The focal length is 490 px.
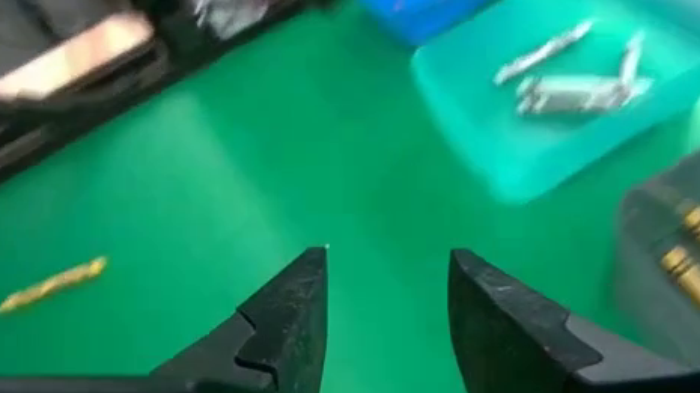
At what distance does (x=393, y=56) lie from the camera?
17.77 inches

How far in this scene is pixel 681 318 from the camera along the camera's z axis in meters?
0.217

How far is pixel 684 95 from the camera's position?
326 millimetres

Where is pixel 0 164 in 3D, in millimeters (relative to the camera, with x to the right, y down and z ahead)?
(-354, -32, 493)

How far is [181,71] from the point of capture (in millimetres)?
510

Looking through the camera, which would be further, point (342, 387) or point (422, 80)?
point (422, 80)

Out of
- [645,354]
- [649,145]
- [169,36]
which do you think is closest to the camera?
[645,354]

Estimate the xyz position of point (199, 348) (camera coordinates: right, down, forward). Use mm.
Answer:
(-20, 20, 64)

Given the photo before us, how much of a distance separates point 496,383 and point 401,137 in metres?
0.330

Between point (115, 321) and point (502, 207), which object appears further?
point (115, 321)

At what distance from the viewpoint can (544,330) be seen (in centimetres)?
7.0

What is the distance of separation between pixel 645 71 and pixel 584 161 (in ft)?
0.349

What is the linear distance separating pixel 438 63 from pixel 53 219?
37.2cm

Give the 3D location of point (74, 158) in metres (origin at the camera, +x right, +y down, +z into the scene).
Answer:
(-0.277, -0.038, 0.491)

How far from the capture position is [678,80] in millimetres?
301

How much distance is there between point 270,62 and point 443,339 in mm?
322

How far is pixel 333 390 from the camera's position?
0.309m

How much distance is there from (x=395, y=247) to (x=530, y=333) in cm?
28.1

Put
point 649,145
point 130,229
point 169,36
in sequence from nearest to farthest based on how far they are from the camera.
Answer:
point 649,145 → point 130,229 → point 169,36

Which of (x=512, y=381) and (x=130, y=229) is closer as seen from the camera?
(x=512, y=381)

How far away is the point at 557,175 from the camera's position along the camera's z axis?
12.95 inches

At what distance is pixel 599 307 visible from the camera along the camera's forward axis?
0.295m

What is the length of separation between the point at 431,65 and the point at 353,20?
0.158 m
